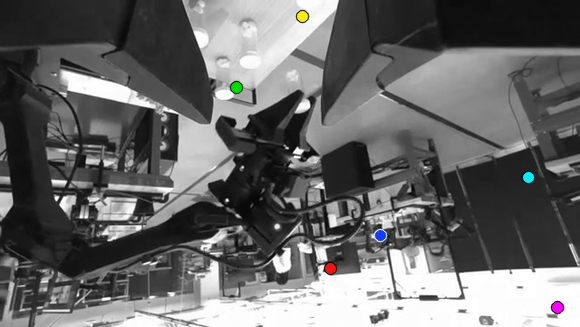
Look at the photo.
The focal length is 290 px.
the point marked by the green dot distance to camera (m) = 0.53
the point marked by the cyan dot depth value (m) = 3.70
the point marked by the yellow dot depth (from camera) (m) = 0.39
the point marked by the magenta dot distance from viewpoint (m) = 3.66
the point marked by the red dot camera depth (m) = 4.22
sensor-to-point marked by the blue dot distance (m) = 3.74
